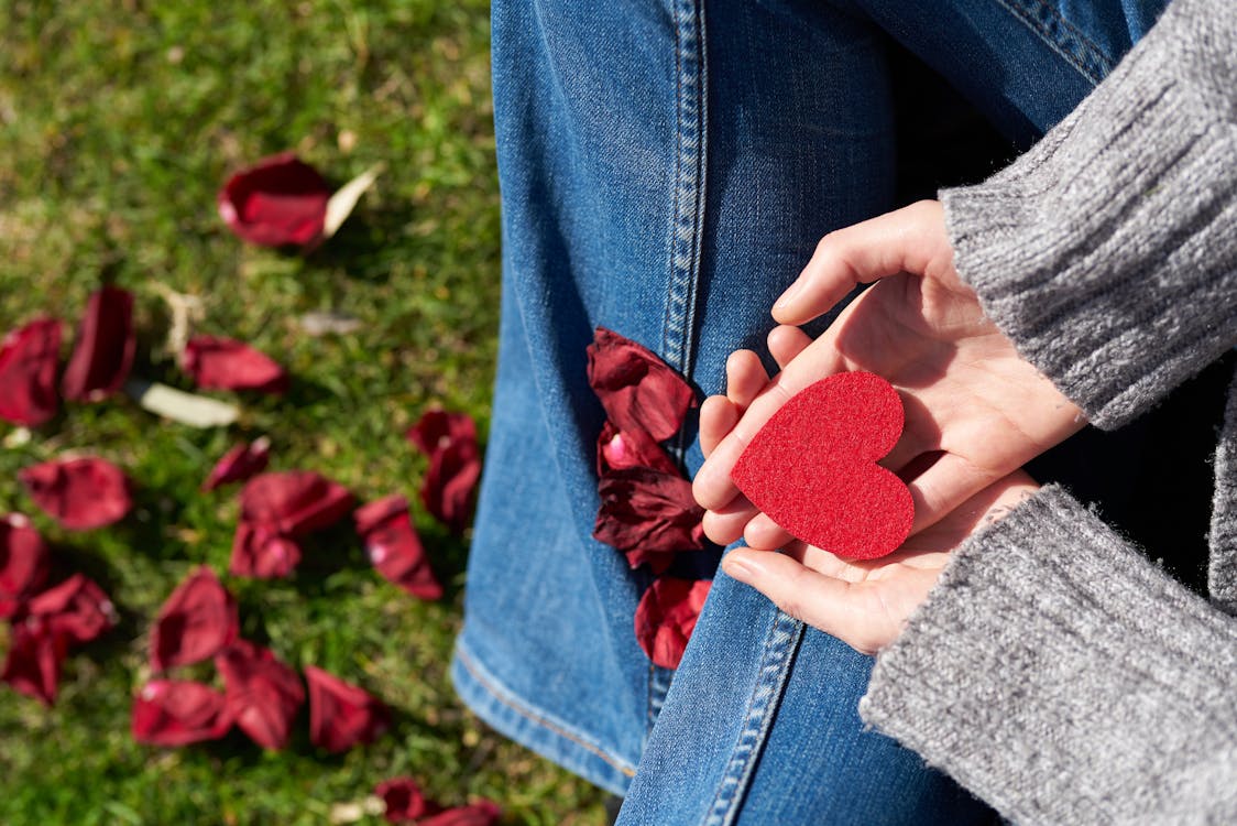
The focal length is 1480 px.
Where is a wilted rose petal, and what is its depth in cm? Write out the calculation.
Pixel: (101, 347)
Edge pixels: (84, 400), (120, 289)
Size in pixels = sqrt((120 - 84)^2 + (400 - 289)^2) = 117 px
Physical size ≈ 6.7 cm
Distance from the camera = focal length * physical size / size in pixels = 1480 * 6.7 / 117 = 84.8 cm
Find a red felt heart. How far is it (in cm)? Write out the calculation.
Pixel: (833, 467)
Edge pixels: (816, 383), (847, 556)
Size in pixels = sqrt((847 - 816)^2 + (556 - 383)^2) = 176 px
Physical size ≈ 6.8 cm
Distance from the camera = focal length * physical size / size in pixels = 1480 * 6.8 / 176 = 57.2 cm
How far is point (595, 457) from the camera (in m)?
0.627
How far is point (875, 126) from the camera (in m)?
0.584
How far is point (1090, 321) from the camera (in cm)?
51.3
